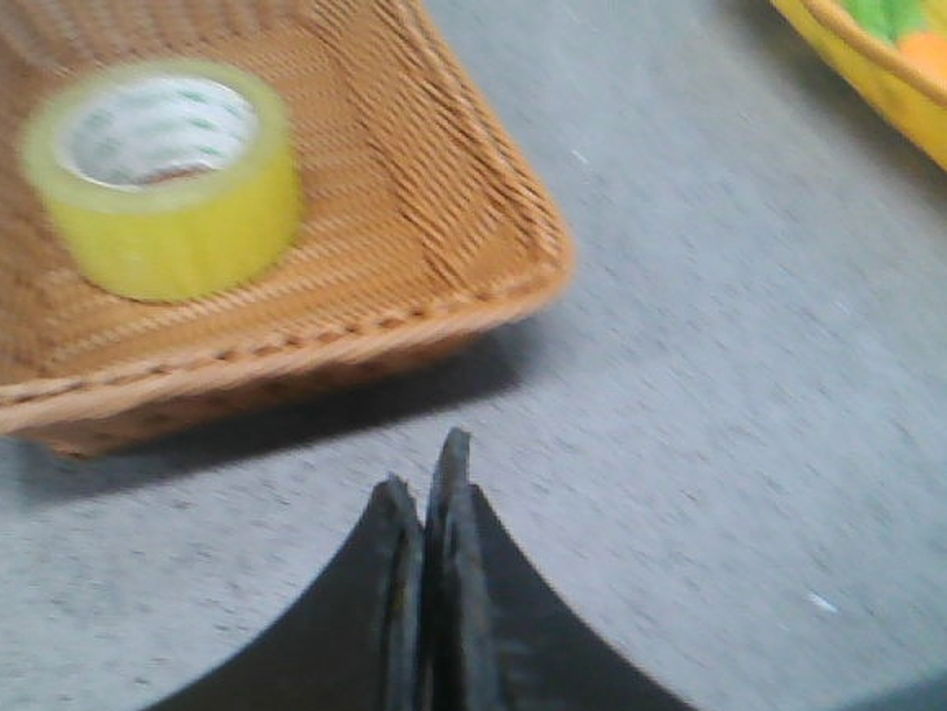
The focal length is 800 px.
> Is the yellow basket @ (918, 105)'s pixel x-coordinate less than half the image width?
No.
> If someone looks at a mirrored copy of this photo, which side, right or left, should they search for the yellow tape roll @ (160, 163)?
Right.
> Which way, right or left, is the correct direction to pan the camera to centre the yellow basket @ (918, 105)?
Right.
